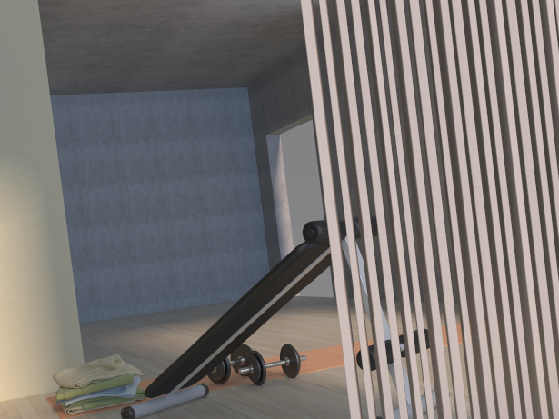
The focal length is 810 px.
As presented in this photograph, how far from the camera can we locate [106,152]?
1003 cm

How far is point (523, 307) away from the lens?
151 centimetres

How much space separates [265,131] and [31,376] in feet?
20.5

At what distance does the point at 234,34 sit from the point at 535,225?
6.84 m

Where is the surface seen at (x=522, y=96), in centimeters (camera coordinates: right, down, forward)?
(45, -21, 151)

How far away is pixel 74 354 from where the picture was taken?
4.59 m

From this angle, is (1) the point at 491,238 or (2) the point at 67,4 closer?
(1) the point at 491,238

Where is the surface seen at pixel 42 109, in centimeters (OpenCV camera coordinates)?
(-135, -56, 464)

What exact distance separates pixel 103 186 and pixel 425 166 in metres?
4.56

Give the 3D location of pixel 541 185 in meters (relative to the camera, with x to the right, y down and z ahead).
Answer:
(0.49, -0.04, 1.51)

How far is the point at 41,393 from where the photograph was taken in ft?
14.8

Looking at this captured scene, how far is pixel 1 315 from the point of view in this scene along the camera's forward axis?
4466mm

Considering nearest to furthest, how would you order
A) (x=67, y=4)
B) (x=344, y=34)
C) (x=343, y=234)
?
1. (x=344, y=34)
2. (x=343, y=234)
3. (x=67, y=4)

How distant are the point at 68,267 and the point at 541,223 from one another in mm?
3534

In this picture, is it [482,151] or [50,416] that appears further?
[50,416]

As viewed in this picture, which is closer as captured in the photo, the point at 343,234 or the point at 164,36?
the point at 343,234

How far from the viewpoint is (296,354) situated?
3.97m

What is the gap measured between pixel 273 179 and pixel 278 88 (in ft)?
3.90

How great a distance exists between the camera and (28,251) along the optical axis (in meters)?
4.55

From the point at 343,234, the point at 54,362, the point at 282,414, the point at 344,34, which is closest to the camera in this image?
the point at 344,34

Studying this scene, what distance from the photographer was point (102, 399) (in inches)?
150

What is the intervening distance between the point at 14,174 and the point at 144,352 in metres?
1.90

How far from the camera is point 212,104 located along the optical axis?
1058 cm
